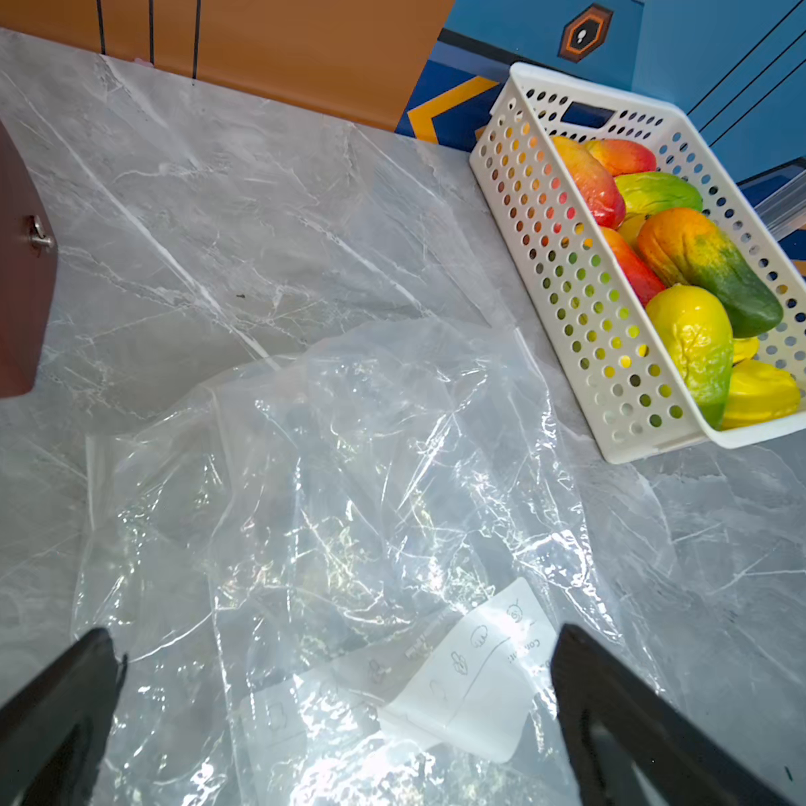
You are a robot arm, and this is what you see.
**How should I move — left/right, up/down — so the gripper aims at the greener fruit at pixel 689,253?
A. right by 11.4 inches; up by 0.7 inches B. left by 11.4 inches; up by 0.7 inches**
A

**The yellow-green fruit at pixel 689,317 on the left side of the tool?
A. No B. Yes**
A

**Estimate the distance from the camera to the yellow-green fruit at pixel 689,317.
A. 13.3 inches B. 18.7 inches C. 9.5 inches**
A

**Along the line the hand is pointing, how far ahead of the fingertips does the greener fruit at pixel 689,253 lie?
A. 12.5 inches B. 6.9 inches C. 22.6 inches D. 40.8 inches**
A

